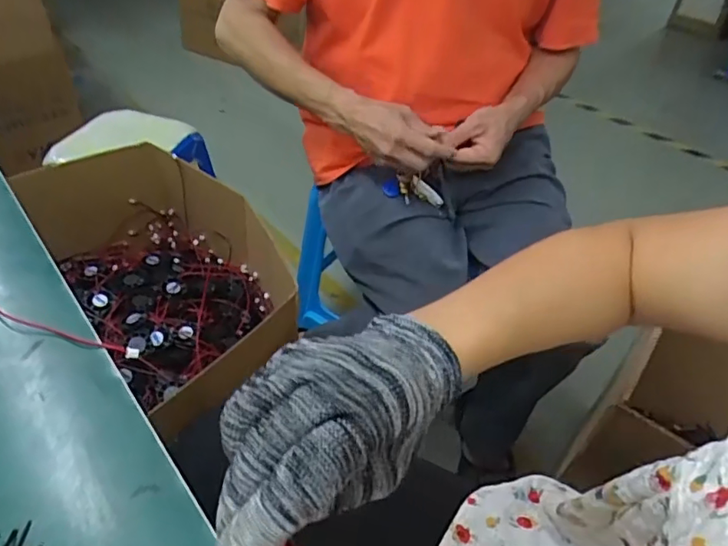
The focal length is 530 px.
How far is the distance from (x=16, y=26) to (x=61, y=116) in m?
0.319

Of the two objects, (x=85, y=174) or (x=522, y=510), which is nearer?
(x=522, y=510)

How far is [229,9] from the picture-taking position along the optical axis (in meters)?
0.791

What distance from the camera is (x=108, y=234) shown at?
976 mm

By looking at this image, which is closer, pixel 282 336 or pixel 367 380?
pixel 367 380

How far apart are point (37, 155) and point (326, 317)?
1330 millimetres

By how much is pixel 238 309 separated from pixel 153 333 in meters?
0.134

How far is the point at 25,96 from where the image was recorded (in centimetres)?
169.3

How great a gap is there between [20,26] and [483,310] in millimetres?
1882

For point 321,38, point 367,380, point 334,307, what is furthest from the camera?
point 334,307

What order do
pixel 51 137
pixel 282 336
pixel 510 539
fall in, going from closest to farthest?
pixel 510 539
pixel 282 336
pixel 51 137

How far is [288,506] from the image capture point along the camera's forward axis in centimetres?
17.5

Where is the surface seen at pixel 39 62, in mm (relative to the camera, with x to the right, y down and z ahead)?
(-1072, -696, 1679)

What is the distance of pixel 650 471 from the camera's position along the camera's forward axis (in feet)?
0.956

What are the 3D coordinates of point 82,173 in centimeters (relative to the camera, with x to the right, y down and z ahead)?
(-47.9, -16.9, 87.0)

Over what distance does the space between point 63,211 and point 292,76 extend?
0.493 metres

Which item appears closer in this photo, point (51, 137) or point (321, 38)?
point (321, 38)

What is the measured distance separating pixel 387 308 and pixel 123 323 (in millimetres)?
394

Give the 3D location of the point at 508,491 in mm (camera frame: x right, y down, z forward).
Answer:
(121, 185, 462)

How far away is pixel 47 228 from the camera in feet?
3.002

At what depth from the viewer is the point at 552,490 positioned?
0.452 meters

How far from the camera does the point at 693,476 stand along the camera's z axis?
257 millimetres

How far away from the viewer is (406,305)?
760 millimetres
